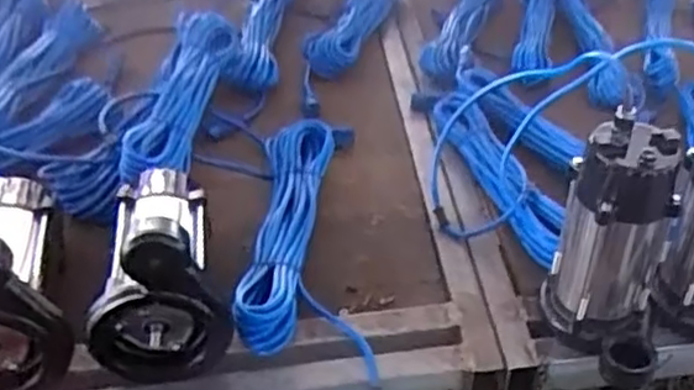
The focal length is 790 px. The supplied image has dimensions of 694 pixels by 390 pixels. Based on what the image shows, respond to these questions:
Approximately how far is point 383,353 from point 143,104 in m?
0.478

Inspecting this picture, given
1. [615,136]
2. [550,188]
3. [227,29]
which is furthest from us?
[227,29]

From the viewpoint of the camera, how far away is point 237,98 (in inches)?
41.99

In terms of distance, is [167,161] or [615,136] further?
[167,161]

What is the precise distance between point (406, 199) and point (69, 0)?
0.639 metres

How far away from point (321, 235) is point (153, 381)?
230mm

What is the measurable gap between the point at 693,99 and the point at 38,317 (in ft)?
2.931

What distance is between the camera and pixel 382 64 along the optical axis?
4.022 feet

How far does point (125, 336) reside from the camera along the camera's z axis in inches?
29.62

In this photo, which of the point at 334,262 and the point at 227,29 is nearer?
the point at 334,262

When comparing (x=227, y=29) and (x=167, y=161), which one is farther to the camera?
(x=227, y=29)

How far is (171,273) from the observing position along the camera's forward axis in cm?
71.0

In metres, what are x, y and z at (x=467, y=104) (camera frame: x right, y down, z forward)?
(0.156, -0.116, 1.013)

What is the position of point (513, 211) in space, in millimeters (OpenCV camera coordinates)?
(192, 19, 898)

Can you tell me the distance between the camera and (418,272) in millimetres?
894

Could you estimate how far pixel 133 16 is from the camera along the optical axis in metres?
1.399

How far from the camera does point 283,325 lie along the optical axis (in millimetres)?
790

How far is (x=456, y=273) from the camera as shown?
869 millimetres

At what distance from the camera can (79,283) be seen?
0.913 metres

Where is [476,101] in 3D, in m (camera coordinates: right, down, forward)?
(0.166, -0.119, 1.006)

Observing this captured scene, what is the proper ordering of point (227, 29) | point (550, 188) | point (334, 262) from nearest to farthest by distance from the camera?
point (334, 262) < point (550, 188) < point (227, 29)

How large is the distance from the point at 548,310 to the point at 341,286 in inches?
9.00

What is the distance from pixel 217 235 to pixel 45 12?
48.2 cm
